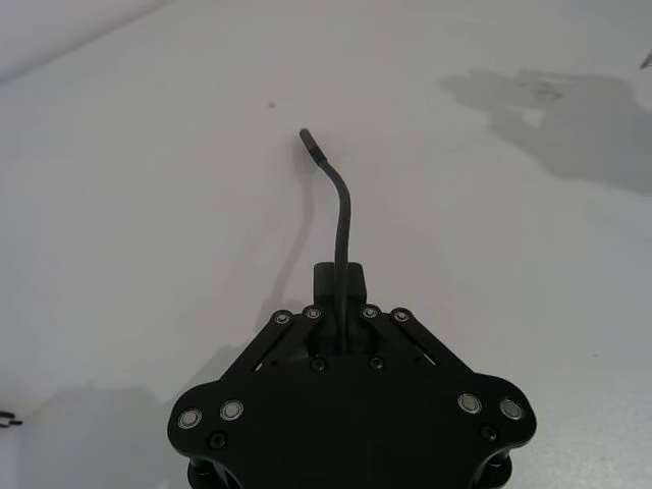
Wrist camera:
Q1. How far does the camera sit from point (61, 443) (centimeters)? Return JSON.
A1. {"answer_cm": 19.9}

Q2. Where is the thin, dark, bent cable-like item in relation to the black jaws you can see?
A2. It is between the black jaws and sticks out beyond them.

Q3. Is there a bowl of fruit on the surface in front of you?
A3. No, there is no bowl of fruit on the surface.

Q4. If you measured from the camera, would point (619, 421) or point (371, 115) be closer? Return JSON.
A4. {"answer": "point (619, 421)"}

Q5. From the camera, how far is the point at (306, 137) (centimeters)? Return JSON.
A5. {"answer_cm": 29.7}

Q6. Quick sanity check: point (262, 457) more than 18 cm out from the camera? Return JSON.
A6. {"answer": false}

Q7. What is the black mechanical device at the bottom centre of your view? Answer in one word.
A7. Gripper

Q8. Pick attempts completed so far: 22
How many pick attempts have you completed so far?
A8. 22 pick attempts

